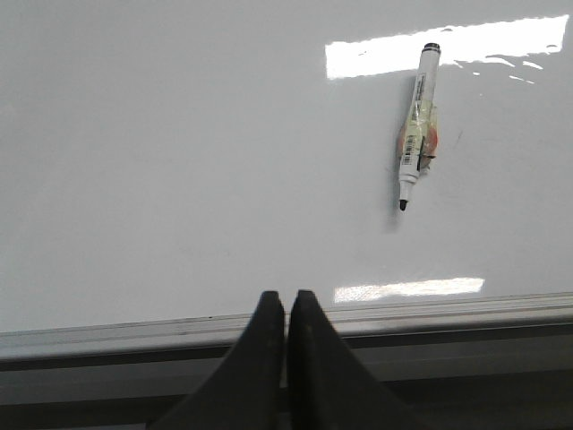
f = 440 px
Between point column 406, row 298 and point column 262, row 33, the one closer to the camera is point column 406, row 298.
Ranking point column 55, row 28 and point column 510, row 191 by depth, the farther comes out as point column 55, row 28.
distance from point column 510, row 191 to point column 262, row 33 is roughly 24.2 cm
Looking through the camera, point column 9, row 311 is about 32.9 cm away.
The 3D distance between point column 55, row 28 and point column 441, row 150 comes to 35.3 cm.
